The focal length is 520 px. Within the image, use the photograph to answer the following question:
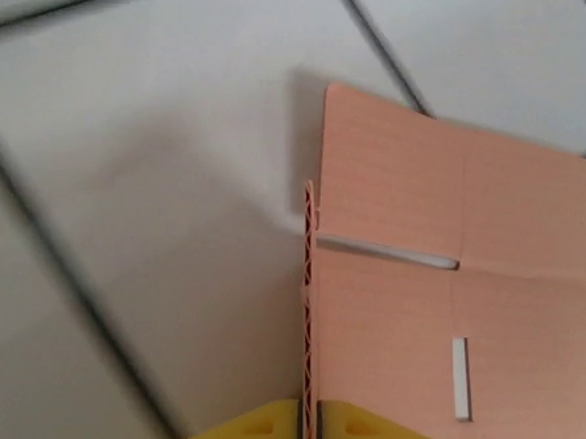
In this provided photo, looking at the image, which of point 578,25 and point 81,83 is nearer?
point 81,83

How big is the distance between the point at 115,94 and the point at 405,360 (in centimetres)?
9.0

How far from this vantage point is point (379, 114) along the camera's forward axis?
13.8cm

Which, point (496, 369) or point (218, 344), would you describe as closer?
point (218, 344)

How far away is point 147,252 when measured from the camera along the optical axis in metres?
0.107

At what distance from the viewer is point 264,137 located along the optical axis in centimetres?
12.5

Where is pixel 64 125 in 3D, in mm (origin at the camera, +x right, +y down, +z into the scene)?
(-47, -19, 108)

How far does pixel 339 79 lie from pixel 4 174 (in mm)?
82

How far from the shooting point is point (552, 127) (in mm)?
165

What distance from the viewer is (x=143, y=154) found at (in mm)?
113

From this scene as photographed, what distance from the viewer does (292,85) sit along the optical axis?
0.432 feet

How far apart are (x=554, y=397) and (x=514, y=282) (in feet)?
0.107

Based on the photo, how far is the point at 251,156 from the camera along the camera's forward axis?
0.401 feet

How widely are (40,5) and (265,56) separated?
51mm

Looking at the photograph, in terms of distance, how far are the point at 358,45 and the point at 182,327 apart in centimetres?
8.8

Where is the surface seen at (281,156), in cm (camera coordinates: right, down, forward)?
(-0.3, -1.5, 12.5)

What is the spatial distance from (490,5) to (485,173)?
0.060 m

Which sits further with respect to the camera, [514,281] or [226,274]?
[514,281]

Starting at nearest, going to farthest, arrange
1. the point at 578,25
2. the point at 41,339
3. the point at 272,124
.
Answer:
the point at 41,339
the point at 272,124
the point at 578,25

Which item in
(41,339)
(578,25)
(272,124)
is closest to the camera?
(41,339)

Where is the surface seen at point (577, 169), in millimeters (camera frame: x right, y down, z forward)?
(90, -16, 163)

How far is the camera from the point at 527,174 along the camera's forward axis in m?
0.154

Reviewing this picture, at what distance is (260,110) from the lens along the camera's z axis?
0.126 m
